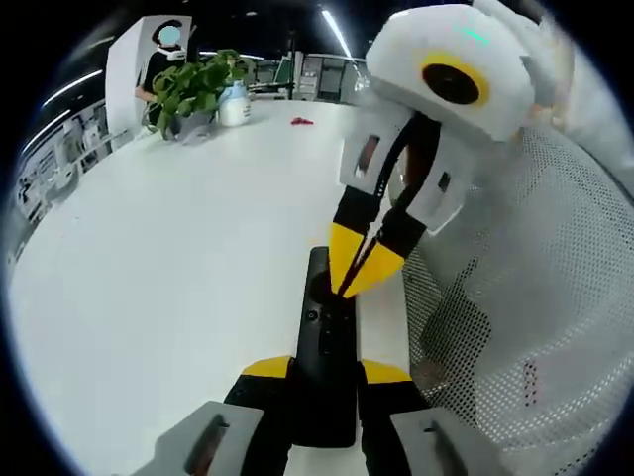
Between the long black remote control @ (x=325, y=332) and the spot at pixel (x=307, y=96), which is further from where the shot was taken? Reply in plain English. It's the spot at pixel (x=307, y=96).
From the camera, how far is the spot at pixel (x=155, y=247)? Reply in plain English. Around 6.7in.
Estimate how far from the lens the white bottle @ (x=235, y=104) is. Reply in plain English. That's 18.1in.
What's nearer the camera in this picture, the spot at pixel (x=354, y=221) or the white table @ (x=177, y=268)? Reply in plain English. Pretty sure it's the spot at pixel (x=354, y=221).
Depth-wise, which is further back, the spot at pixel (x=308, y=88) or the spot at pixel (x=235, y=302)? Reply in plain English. The spot at pixel (x=308, y=88), I'd say.
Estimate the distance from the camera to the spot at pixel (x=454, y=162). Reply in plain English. Roughly 3.7in.
